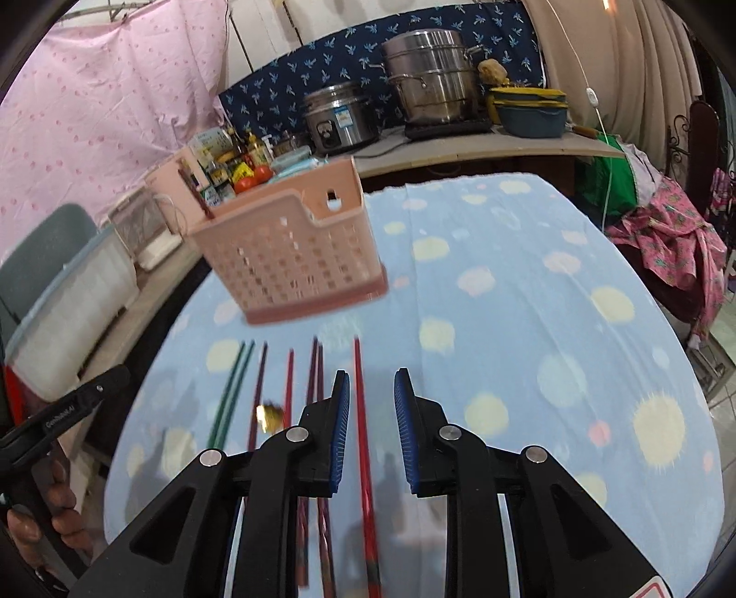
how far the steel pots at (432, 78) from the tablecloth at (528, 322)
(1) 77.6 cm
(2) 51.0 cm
(1) 77.6 cm
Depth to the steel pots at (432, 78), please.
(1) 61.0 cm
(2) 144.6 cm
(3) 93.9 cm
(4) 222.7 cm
(1) 61.0 cm
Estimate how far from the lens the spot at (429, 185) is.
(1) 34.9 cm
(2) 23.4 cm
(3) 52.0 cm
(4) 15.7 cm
(3) 52.0 cm
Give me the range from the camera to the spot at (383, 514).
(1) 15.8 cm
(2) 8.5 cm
(1) 15.8 cm
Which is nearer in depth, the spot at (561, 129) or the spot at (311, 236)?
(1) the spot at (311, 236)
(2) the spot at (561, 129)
(1) the spot at (311, 236)
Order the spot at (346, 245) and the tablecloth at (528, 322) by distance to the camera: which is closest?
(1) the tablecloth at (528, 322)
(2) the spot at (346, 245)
(1) the tablecloth at (528, 322)
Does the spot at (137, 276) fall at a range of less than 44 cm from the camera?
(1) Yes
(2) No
(2) No
